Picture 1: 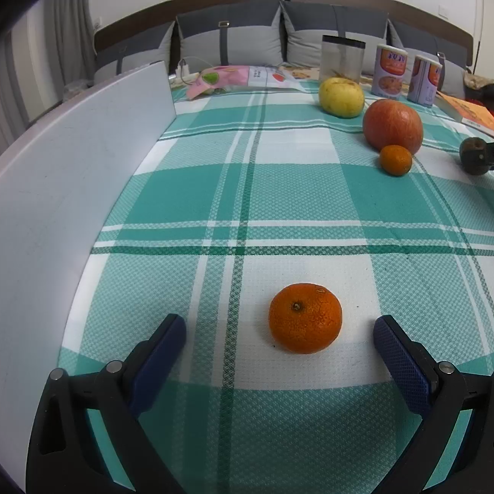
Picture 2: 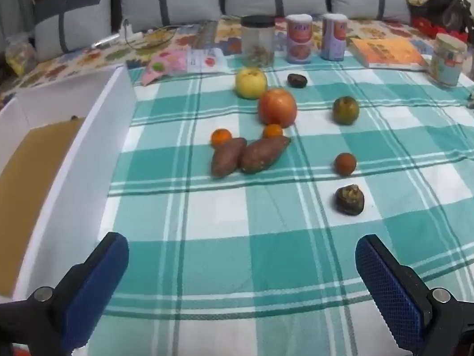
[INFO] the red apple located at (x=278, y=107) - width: 6 cm
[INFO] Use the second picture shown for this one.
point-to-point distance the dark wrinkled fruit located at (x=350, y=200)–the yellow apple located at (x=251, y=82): 30 cm
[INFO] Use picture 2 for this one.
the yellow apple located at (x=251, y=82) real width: 7 cm
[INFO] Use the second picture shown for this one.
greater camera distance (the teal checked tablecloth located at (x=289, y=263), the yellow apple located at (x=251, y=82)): The yellow apple
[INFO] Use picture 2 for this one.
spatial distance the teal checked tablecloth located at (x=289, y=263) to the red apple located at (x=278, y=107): 25 cm
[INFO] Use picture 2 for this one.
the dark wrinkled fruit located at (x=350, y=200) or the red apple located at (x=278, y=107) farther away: The red apple
